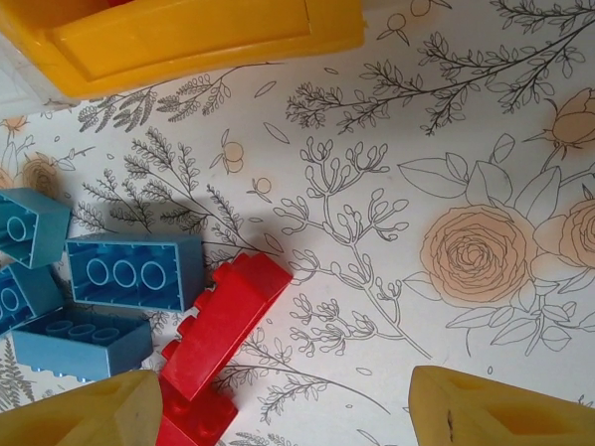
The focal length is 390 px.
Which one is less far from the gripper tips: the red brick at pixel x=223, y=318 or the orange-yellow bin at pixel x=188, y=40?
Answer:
the red brick
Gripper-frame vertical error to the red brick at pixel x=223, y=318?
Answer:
down by 0.9 inches
